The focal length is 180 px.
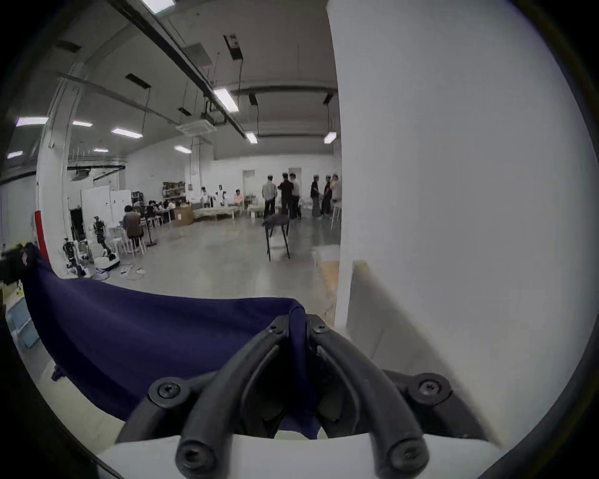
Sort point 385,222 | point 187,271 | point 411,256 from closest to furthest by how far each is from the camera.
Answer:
point 411,256 < point 385,222 < point 187,271

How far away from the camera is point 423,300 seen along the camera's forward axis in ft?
1.15

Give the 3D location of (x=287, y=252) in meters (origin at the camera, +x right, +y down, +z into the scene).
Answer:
(-0.211, 0.215, 3.184)

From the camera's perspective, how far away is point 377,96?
45.8cm

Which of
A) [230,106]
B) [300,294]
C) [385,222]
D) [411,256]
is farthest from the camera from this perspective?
[230,106]

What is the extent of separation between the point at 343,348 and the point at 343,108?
1.14 meters

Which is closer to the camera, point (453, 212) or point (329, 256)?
point (453, 212)

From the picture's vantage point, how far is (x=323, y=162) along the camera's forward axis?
21.194ft

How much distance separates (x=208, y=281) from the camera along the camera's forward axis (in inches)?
88.86

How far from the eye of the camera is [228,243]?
375.6 cm

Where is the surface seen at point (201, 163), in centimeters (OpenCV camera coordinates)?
(-394.8, -310.8, 603.3)

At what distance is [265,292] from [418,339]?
1895 millimetres

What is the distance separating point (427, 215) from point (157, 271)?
3.60 m

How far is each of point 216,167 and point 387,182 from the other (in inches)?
281.71

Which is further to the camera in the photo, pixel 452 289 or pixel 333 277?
pixel 333 277

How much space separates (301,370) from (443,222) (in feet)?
1.26

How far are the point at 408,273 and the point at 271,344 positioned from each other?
46.7 cm

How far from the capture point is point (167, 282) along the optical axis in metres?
2.17

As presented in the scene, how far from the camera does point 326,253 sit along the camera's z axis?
3.05 meters

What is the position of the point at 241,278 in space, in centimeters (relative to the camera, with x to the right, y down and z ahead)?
(-80.4, 53.2, 235.8)

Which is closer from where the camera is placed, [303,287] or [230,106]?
[303,287]

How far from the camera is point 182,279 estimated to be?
2280 mm

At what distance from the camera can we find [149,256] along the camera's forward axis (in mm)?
3060
